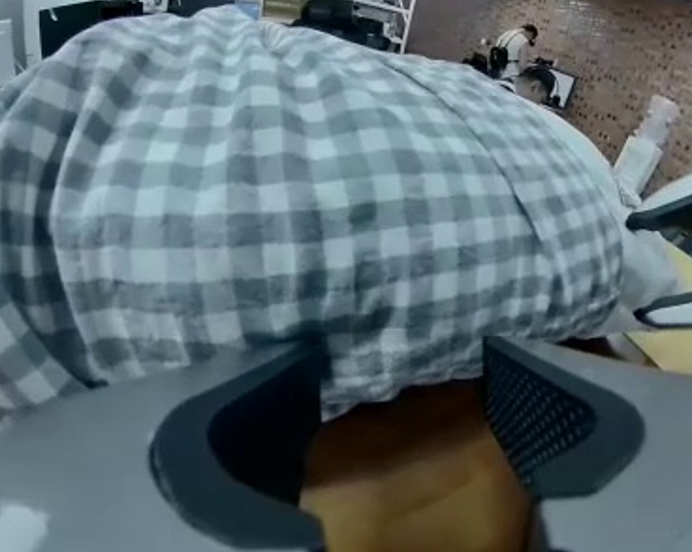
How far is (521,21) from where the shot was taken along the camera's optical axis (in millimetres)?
2481

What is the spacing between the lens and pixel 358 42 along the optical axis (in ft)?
3.851

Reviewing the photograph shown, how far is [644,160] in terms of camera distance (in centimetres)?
154.4

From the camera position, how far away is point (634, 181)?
1681 millimetres

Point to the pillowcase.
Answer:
(266, 186)

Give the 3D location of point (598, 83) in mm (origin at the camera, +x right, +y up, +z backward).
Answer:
(2844, 2055, -1925)

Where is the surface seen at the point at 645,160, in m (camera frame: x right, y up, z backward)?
(2.642, 0.867, -1.527)

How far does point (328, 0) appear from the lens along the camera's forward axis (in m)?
1.073

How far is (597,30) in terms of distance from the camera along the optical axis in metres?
1.667

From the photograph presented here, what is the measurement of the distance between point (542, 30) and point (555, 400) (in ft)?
15.197

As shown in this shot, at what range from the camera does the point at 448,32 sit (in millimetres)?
3775

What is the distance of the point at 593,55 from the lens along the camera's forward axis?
1843mm
